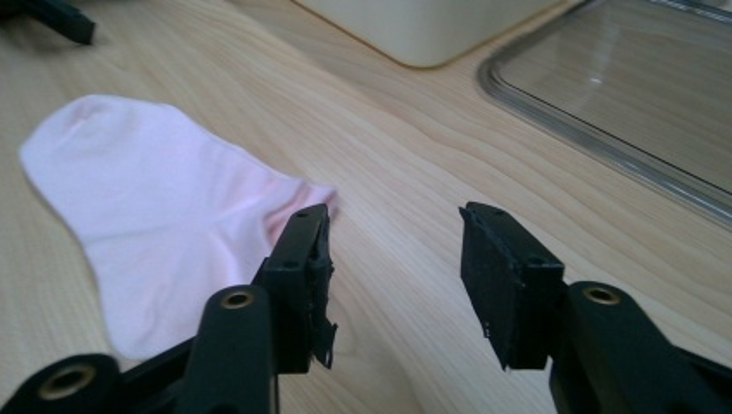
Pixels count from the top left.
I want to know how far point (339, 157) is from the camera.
I'd estimate 205 mm.
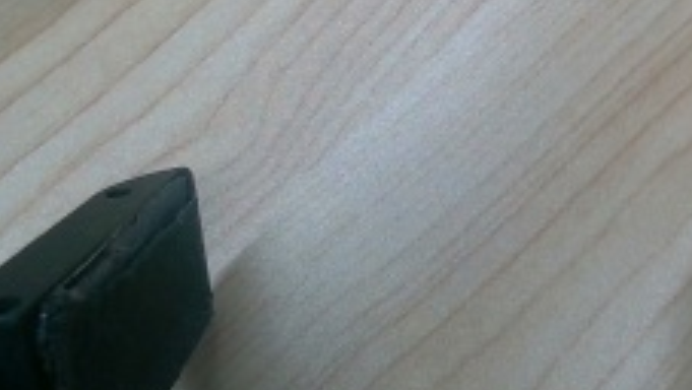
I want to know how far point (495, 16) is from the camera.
I'd estimate 119 mm.
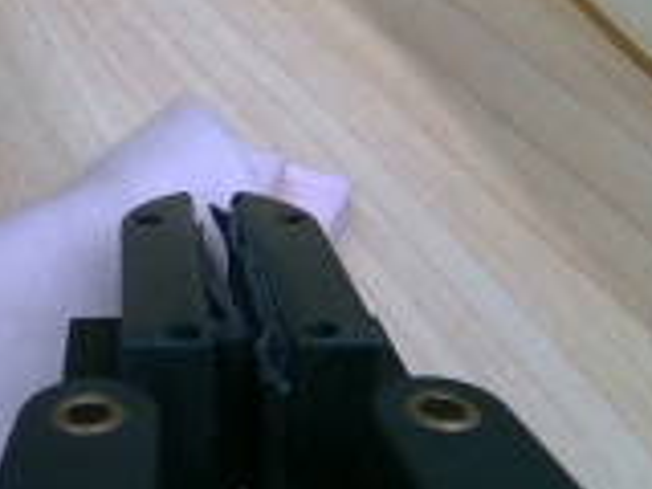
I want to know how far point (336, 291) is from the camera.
I'd estimate 76 mm.
